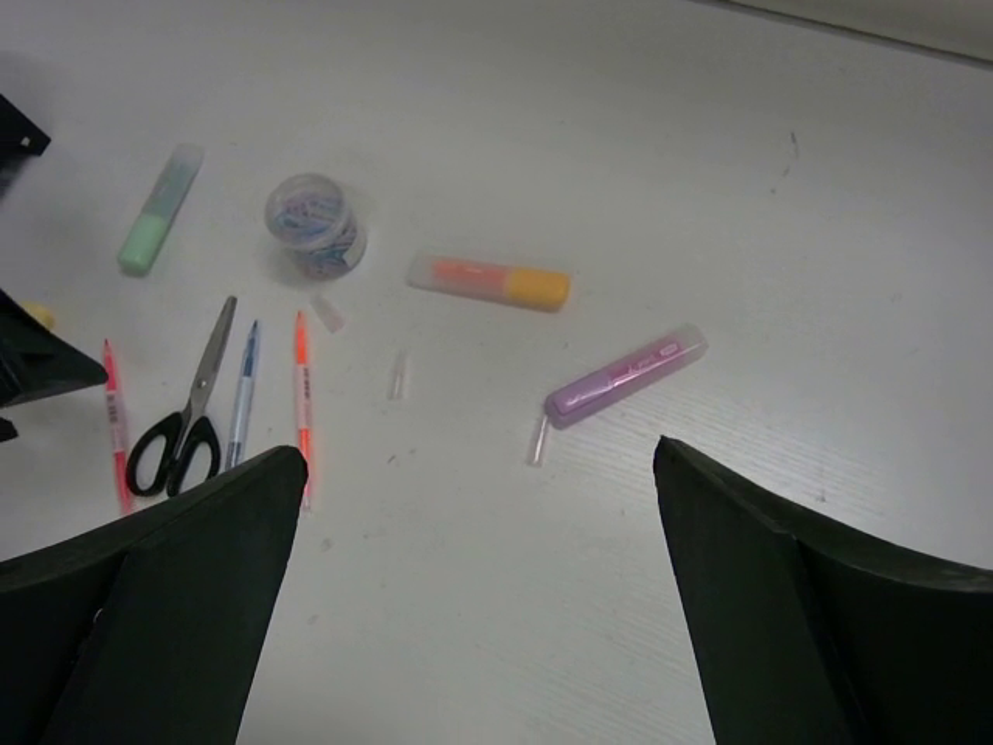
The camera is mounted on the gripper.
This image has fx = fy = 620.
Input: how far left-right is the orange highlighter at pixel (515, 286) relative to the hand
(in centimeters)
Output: right: 1.8 cm
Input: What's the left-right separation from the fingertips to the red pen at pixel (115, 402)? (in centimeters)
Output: left: 27.5 cm
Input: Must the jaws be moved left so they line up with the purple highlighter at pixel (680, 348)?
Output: no
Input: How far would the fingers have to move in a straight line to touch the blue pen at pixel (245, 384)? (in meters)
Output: 0.341 m
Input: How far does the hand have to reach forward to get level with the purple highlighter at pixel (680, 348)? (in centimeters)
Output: 20.2 cm
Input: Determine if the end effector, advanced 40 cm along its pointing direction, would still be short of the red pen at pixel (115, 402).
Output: no
